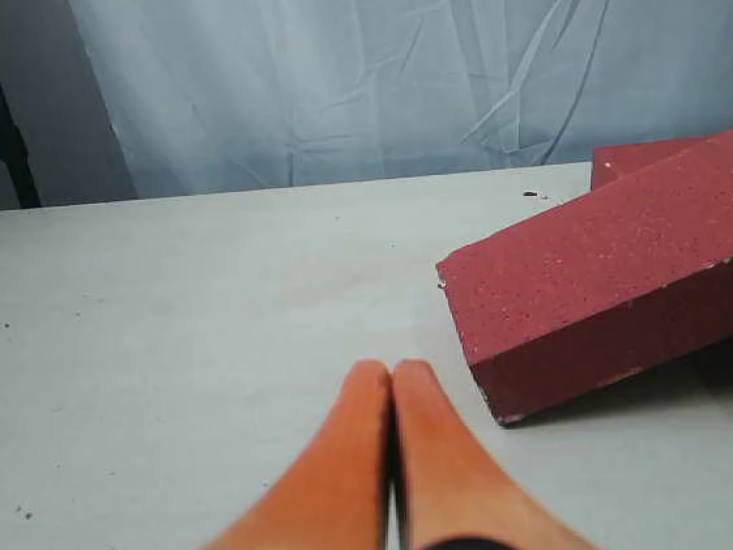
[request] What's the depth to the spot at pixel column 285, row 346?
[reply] It's roughly 46 centimeters from the lens.
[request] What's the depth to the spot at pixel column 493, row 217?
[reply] It's roughly 60 centimeters from the lens.
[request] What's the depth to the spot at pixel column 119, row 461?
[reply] It's roughly 38 centimeters from the lens.
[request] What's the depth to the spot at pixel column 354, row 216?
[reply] It's roughly 63 centimeters from the lens.
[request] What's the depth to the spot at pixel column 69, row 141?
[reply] It's roughly 75 centimeters from the lens.
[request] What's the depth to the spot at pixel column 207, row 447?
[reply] It's roughly 39 centimeters from the lens.
